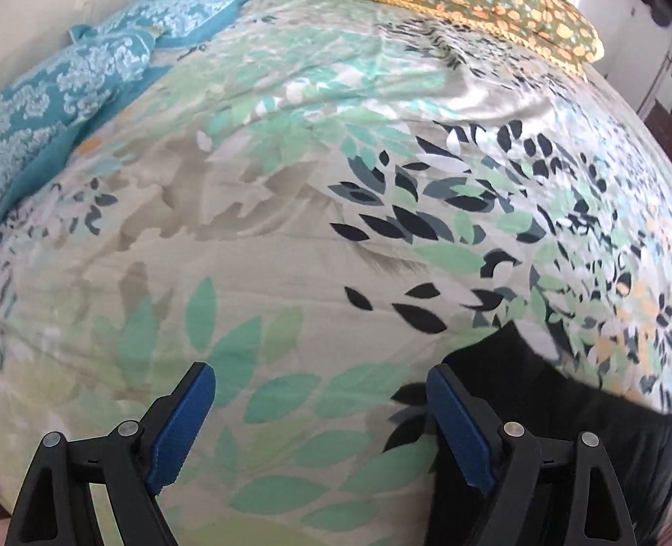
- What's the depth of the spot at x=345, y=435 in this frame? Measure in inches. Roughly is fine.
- 6 inches
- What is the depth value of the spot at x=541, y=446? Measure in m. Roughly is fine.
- 0.06 meters
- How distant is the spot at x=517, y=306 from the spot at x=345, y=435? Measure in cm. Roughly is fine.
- 17 centimeters
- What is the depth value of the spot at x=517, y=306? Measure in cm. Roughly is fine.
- 21 centimeters
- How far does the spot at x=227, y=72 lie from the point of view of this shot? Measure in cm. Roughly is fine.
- 37 centimeters
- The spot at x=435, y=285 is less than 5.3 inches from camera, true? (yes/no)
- no
